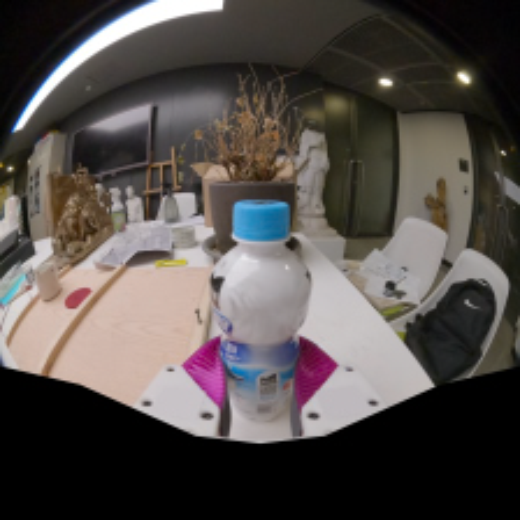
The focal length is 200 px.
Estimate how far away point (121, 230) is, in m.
0.78
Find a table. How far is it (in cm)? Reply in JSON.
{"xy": [128, 326], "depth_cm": 27.4}
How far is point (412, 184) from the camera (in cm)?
275.5
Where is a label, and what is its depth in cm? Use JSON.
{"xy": [261, 372], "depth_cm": 10.3}
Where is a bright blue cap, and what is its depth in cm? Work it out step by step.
Position in the image: (263, 221)
Opposite edges: (233, 220), (289, 220)
Size in pixels = 289 - 233 = 56 px
True size ~ 2.6 cm
Distance from the camera = focal length * true size / size in pixels = 200 * 2.6 / 56 = 9.3 cm
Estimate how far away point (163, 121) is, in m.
1.91
